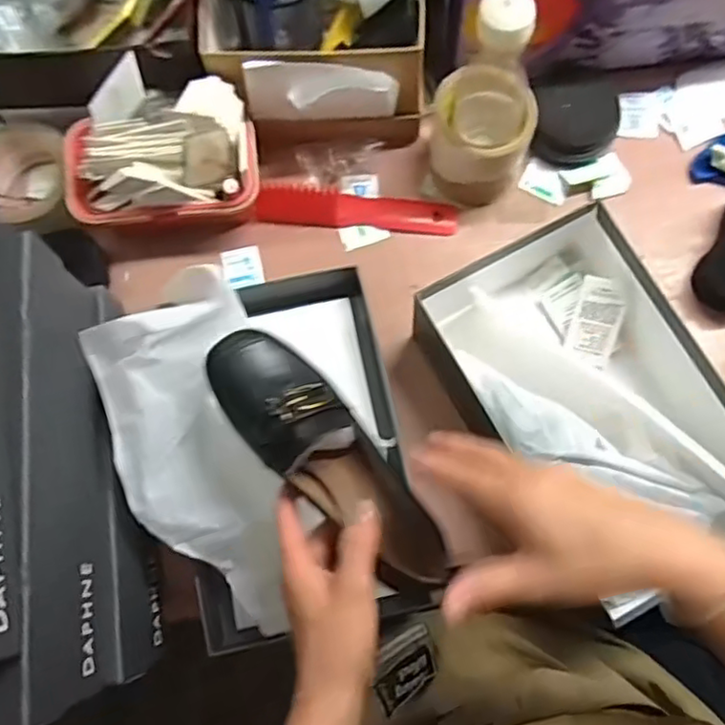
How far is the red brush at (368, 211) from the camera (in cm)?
60.7
